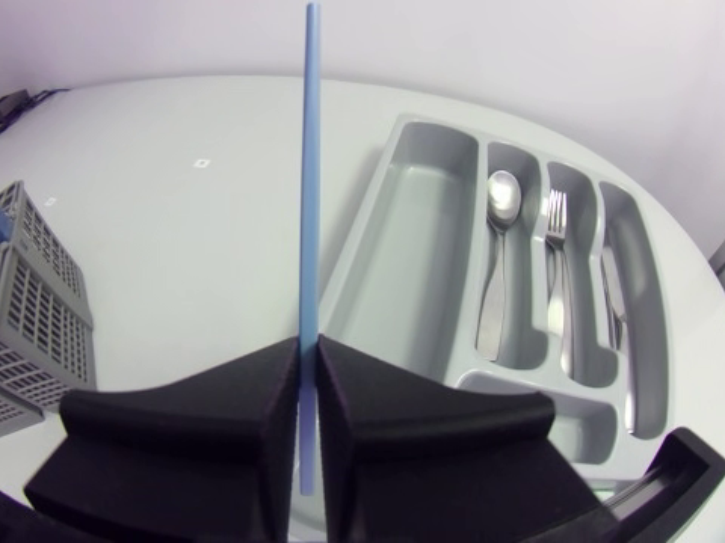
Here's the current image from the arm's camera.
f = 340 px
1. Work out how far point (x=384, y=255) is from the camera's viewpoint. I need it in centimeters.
28.6 cm
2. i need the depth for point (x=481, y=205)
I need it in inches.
9.9 in
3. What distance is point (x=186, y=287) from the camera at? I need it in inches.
10.1 in
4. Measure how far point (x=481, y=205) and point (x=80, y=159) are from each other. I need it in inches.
21.3 in
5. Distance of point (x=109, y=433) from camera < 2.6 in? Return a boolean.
true
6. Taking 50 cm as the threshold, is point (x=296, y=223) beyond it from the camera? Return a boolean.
false
